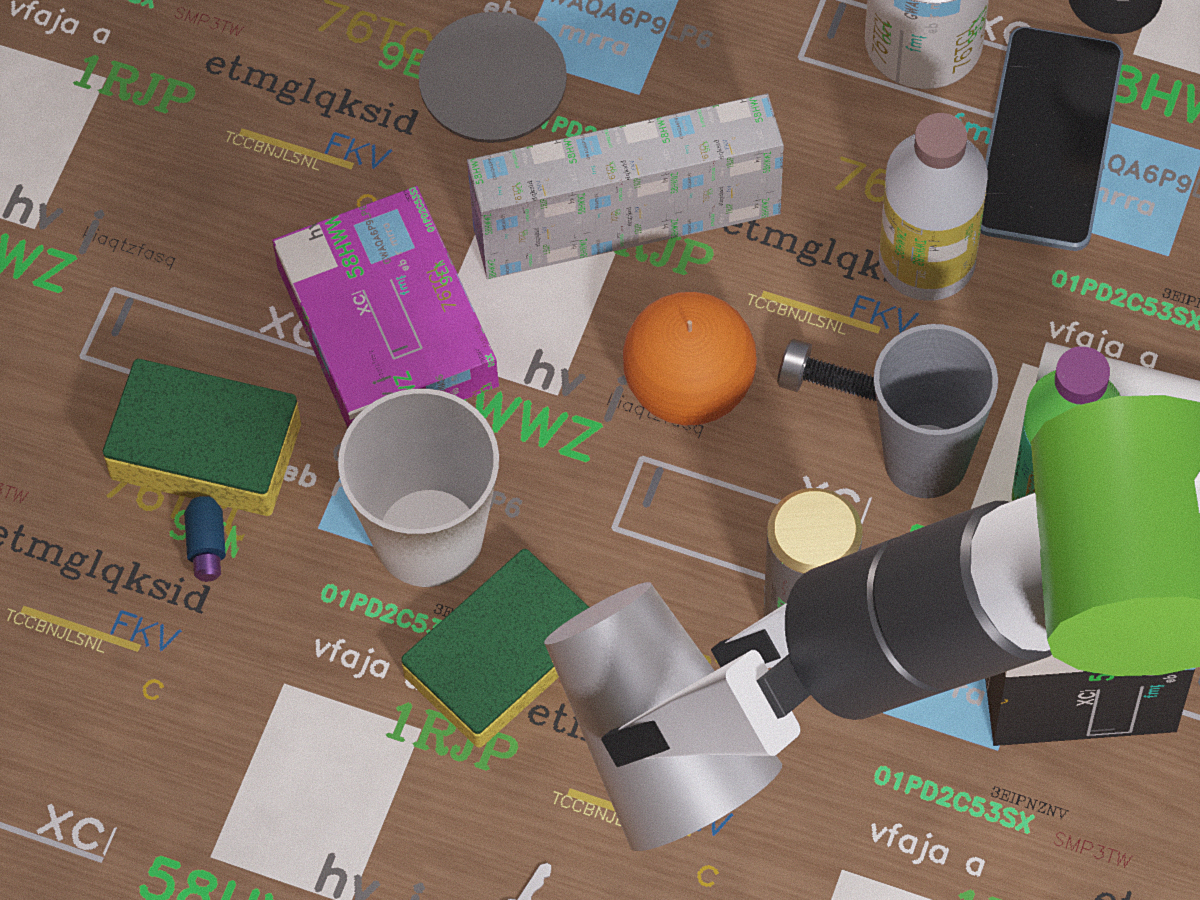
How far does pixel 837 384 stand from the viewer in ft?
8.22

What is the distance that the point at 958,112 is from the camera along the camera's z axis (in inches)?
102.58

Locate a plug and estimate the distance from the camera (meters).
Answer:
(205, 537), 2.465 meters

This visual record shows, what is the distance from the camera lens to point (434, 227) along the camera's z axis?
99.75 inches

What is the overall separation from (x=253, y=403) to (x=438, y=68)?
271mm

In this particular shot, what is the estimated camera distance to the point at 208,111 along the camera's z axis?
2.62 m

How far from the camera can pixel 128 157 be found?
2.60m

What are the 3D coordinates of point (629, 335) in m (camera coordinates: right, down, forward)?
(0.017, -0.068, 2.484)

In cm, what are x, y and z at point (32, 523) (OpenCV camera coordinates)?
(-33.7, 4.4, 249.6)

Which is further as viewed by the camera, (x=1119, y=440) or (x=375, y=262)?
(x=375, y=262)

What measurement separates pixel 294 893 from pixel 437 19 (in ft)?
1.92

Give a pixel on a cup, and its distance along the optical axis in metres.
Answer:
(627, 682), 2.023 metres

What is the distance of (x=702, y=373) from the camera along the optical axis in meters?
2.46

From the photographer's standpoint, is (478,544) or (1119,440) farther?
(478,544)

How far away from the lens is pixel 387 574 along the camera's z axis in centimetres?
247.7

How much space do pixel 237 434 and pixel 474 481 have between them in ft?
0.47

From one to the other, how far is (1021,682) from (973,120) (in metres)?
0.43

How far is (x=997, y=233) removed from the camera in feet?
8.40

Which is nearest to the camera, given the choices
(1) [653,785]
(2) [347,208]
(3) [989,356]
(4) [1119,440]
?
(4) [1119,440]
